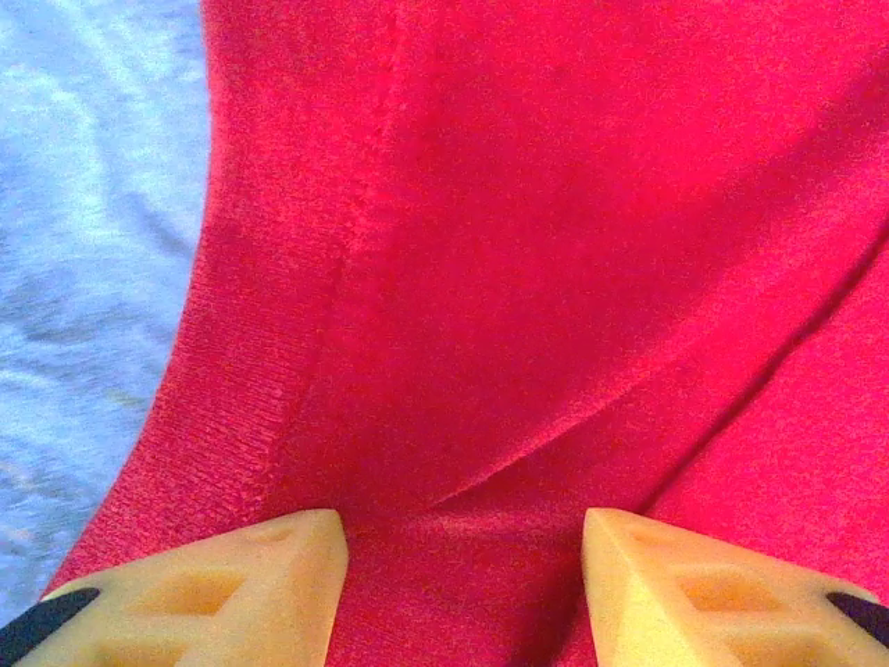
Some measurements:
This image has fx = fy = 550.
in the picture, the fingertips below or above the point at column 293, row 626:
above
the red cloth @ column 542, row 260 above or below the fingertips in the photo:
above
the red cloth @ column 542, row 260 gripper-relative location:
right 1.3 cm; up 4.4 cm; forward 1.7 cm
